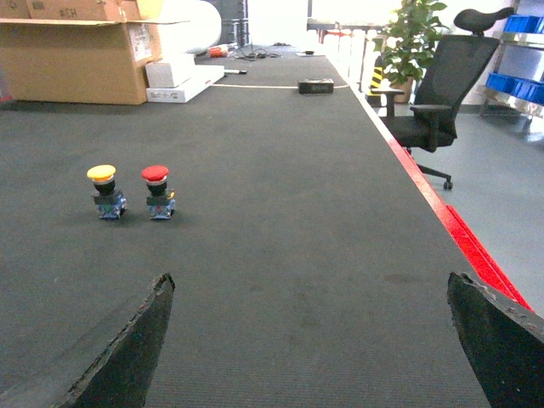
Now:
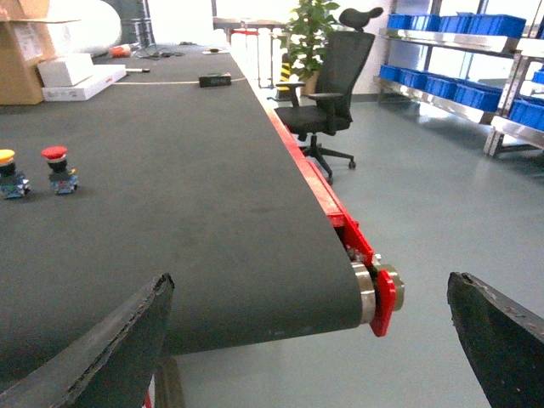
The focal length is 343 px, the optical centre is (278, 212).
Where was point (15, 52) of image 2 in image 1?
[128, 52]
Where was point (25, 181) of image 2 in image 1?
[122, 200]
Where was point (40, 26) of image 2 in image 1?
[152, 27]
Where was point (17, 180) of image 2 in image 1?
[115, 200]
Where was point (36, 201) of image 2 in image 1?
[132, 226]
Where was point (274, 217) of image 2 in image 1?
[417, 291]
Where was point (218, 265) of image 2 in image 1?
[353, 369]
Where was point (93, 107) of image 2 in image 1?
[193, 111]
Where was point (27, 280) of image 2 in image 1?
hidden
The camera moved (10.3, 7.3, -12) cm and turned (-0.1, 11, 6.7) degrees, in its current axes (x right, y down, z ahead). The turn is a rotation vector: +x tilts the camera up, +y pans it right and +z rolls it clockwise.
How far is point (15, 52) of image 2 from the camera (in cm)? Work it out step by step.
Same point in image 1: (128, 52)
Lens distortion: small
With the camera's turn undone = (128, 52) rotated by (0.1, -11, -6.7) degrees = (20, 57)
Parallax in x = 20 - 15 = 5 px, too small to triangulate
Estimated depth ≈ 107.3 cm
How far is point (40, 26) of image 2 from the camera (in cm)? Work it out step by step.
Same point in image 1: (152, 27)
Lens distortion: small
With the camera's turn undone = (152, 27) rotated by (0.1, -11, -6.7) degrees = (46, 29)
Parallax in x = 46 - 40 = 6 px, too small to triangulate
Estimated depth ≈ 119.9 cm
